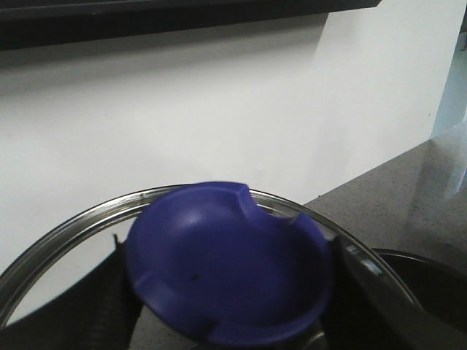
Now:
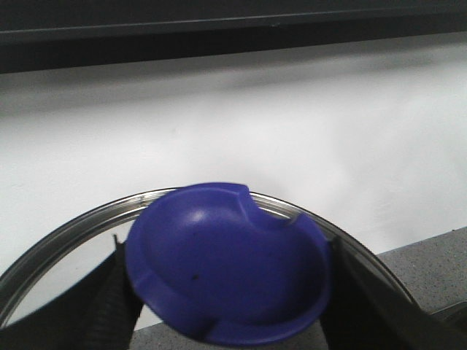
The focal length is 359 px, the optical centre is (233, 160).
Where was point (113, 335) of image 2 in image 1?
on the gripper
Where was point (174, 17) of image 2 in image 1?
out of view
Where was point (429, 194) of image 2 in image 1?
[293, 167]
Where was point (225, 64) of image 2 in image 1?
[61, 55]
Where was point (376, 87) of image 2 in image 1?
[231, 73]
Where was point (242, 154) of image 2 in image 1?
[100, 152]
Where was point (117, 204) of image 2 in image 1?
moved
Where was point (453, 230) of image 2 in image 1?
[319, 196]
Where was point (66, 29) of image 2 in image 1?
out of view
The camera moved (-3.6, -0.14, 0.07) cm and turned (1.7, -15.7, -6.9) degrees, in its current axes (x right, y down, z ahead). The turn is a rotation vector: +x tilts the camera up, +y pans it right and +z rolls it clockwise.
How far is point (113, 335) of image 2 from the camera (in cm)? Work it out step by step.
Same point in image 1: it moves with the camera, so can't triangulate
Estimated depth ~ 8.5 cm
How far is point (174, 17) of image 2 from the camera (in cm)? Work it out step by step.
Same point in image 1: out of view, so can't triangulate
Estimated depth ~ 21.5 cm
